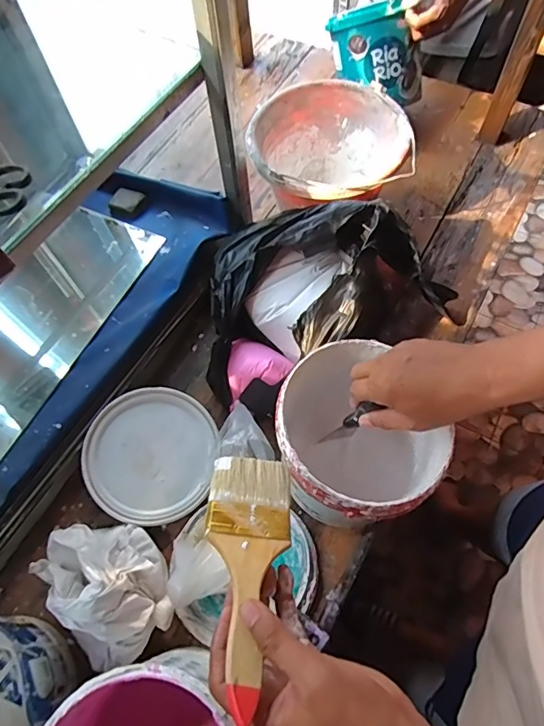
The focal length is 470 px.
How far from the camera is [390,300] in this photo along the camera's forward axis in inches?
28.82

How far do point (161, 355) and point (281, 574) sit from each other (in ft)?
1.338

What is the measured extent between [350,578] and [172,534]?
0.234m

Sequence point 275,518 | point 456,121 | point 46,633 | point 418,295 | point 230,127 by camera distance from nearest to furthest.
point 275,518 < point 46,633 < point 230,127 < point 418,295 < point 456,121

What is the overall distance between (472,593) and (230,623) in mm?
1115

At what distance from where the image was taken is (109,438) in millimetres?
623

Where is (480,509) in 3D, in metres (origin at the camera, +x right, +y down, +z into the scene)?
(0.537, 0.378, 1.199)

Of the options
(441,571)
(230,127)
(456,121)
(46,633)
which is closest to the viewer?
(46,633)

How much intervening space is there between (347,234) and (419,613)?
101.7cm

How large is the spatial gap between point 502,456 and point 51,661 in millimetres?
1251

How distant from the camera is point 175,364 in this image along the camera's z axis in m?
0.700

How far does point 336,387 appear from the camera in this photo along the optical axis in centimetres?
63.0

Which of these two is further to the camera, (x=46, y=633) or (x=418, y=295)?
(x=418, y=295)

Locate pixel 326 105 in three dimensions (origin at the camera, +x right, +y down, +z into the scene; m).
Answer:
(0.093, -0.435, 0.785)

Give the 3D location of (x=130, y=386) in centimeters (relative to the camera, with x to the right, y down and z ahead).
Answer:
(-19.8, 3.2, 65.1)

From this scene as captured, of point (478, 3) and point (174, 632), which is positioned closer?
point (174, 632)

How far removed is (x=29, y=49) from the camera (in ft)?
2.264

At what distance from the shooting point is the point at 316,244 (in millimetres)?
656

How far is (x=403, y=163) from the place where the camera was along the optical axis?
668 millimetres

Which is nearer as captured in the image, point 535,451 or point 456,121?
point 456,121

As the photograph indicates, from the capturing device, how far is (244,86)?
40.28 inches

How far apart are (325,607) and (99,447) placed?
352mm

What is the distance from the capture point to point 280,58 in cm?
106.9
